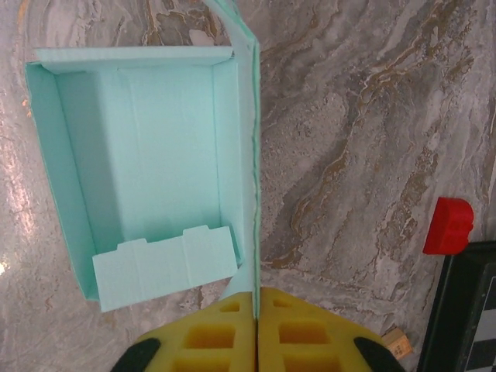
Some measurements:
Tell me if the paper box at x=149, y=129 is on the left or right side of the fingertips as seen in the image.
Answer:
Left
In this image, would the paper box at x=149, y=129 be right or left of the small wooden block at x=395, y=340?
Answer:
Left
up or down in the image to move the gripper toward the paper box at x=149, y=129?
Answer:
Up
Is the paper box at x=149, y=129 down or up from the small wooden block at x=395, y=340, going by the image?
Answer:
Up
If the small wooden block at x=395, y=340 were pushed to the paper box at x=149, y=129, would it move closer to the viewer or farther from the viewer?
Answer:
Closer
